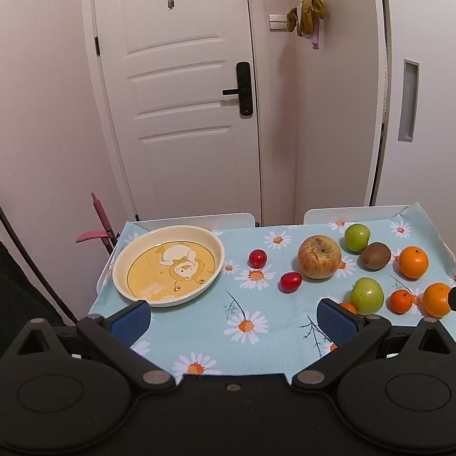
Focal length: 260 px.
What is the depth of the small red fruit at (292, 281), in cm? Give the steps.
Actual size ≈ 3.6 cm
Edges: (279, 284), (302, 280)
Size in pixels = √((302 - 279)² + (284 - 280)²) = 23 px
Distance from the camera = focal length × actual size / size in pixels = 260 × 3.6 / 23 = 40.7 cm
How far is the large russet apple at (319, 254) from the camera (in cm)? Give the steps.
Actual size ≈ 7.2 cm
Edges: (319, 235), (319, 279)
Size in pixels = 279 - 235 = 44 px
Distance from the camera = focal length × actual size / size in pixels = 260 × 7.2 / 44 = 42.5 cm
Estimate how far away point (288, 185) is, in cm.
145.9
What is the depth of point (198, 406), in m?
0.051
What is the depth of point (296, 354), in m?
0.322
